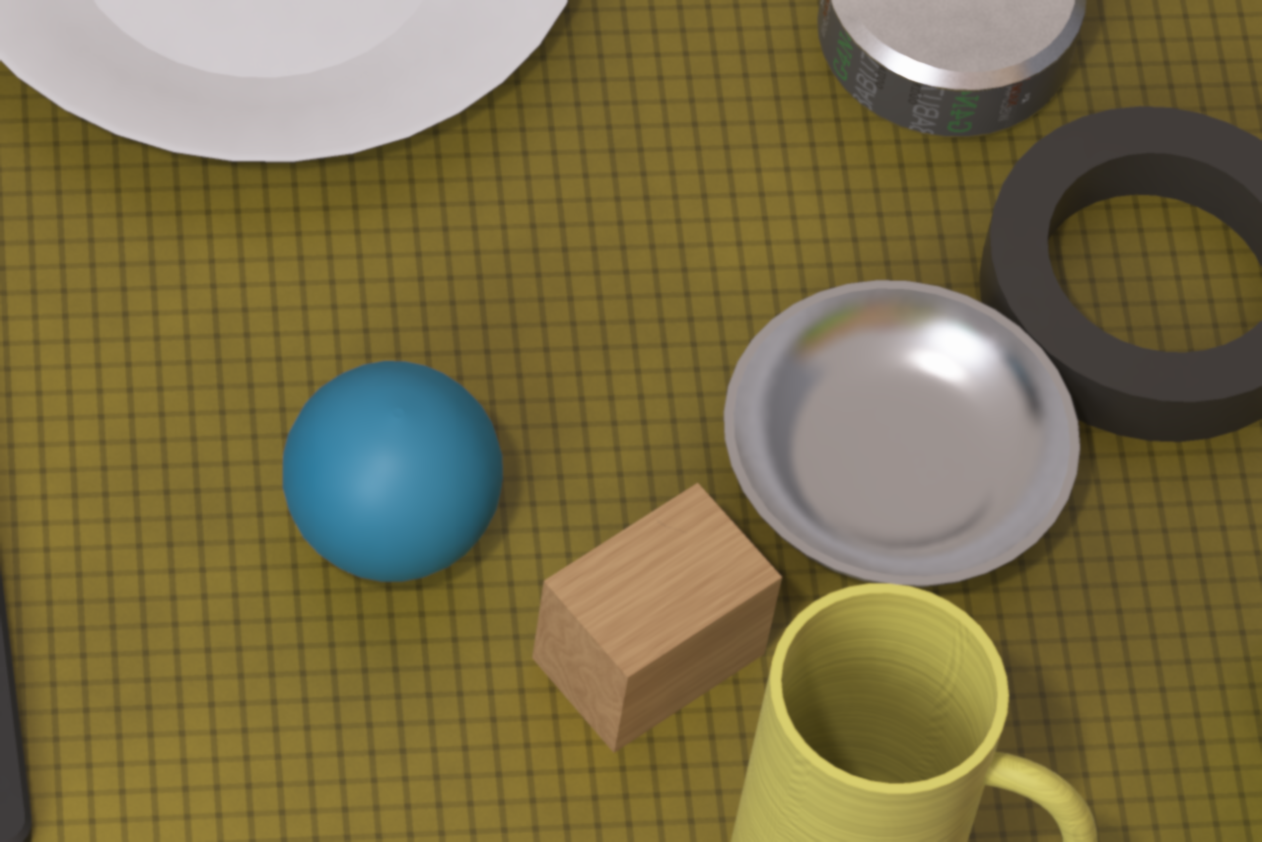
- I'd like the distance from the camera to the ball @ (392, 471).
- 5.2 ft
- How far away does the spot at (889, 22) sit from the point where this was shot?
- 5.7 ft
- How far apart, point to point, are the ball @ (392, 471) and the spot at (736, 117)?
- 0.7 ft
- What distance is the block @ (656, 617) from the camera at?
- 5.2 ft
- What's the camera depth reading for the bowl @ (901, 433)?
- 5.5 ft
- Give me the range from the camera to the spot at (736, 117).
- 5.7 ft
